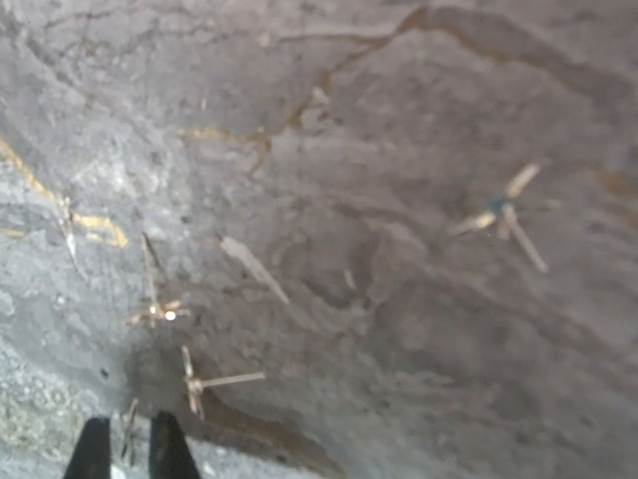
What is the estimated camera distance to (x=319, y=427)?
10.0 cm

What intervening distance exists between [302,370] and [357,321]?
14 mm

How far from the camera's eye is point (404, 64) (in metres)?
0.068

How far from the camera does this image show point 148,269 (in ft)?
0.280

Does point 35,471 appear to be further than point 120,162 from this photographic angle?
Yes

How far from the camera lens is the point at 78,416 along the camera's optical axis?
10.6 cm

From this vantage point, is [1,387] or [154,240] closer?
[154,240]

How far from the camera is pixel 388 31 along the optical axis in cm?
6.6

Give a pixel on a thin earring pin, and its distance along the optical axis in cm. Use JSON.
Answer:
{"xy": [129, 435], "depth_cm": 10.7}

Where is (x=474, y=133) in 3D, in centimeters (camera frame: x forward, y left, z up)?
(7.2, -1.8, 1.3)

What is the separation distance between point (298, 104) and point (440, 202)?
0.073 ft

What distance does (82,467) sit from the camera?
3.00 inches

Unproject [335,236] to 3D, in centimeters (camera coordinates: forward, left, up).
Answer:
(8.0, -0.2, 0.1)

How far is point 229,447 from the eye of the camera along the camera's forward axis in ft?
0.345

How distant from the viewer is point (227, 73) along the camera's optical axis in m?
0.068
